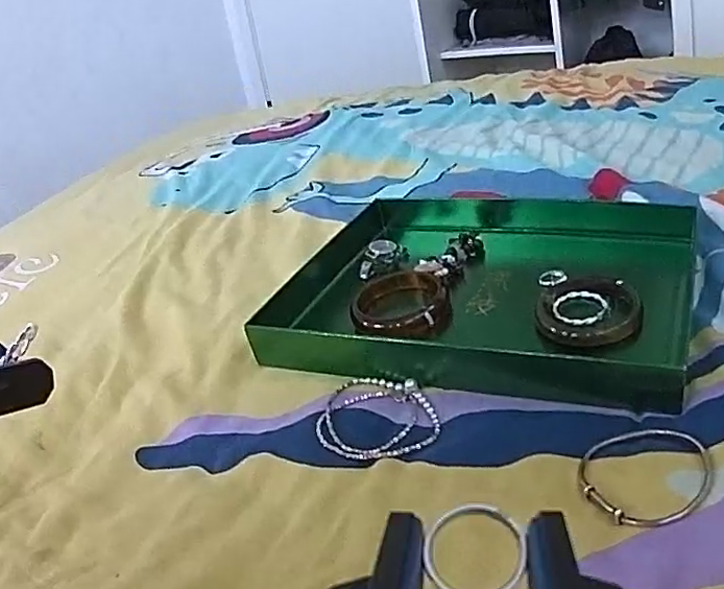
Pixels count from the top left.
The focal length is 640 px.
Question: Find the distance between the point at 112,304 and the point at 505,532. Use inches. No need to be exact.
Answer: About 19in

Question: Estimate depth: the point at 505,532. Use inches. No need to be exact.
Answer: About 11in

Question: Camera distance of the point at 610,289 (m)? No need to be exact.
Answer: About 0.43m

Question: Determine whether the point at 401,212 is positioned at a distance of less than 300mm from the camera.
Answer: No

